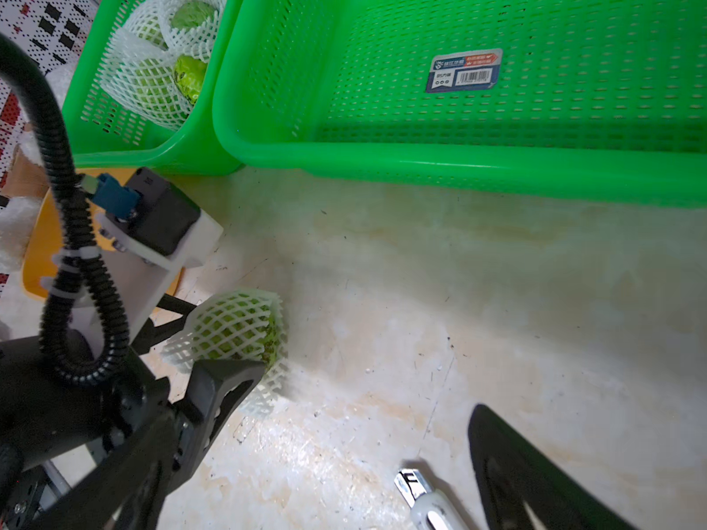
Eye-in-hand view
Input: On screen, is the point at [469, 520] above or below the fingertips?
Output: below
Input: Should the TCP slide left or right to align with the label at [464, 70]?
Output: right
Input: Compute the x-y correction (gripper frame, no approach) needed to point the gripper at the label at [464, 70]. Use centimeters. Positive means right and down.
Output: 12.2, -10.9
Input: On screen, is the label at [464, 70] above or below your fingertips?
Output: above
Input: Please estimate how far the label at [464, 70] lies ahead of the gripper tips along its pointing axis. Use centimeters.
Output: 22.8
